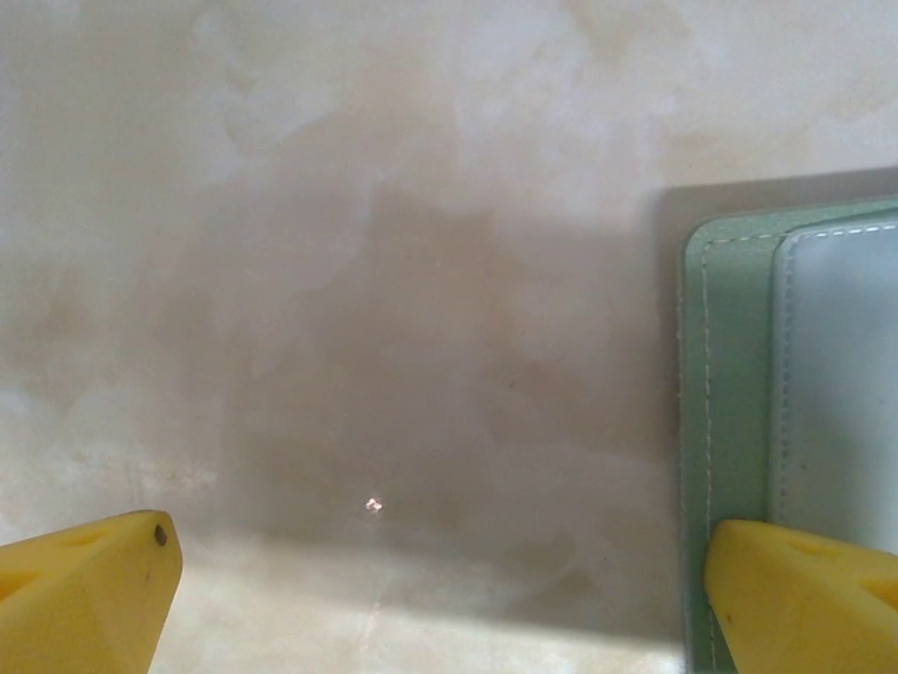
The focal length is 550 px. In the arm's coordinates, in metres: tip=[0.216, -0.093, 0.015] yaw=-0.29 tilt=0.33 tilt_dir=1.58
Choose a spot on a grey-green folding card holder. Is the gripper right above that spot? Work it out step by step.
Grey-green folding card holder: at (752, 350)
Spot straight below the gripper: (448, 522)
Gap right in the image ≈ 0.049 m
Gap up in the image ≈ 0.034 m
Image right, in the arm's axes = (cos(yaw), sin(yaw)) = (cos(-0.29), sin(-0.29)) = (0.958, -0.286)
Image up, in the arm's axes = (-sin(yaw), cos(yaw)) = (0.286, 0.958)
Move = gap right × image right + gap up × image up = 0.049 × (0.958, -0.286) + 0.034 × (0.286, 0.958) = (0.057, 0.019) m
Target = tip + move = (0.216, -0.093) + (0.057, 0.019) = (0.273, -0.074) m
Length of the move = √(0.057² + 0.019²) = 0.060 m
Lined up (within 0.02 m)? 0.060 ≥ 0.02, so no
